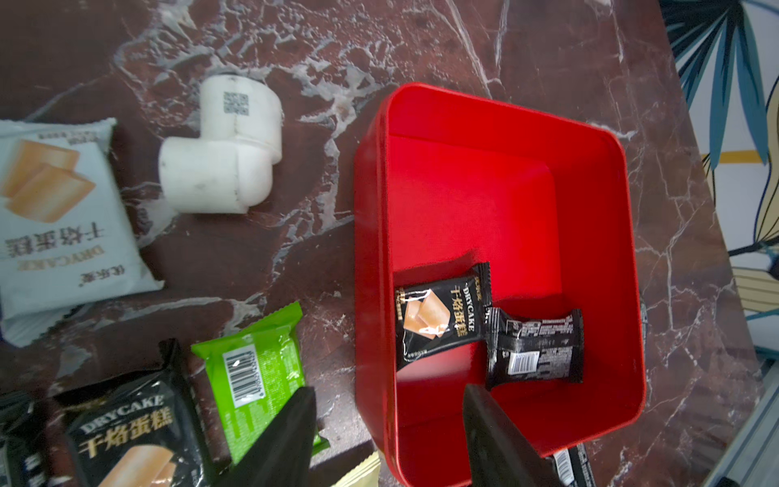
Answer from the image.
Say how far the tool tip is from the storage box near x=485, y=189. Roughly is fine. 0.17 metres
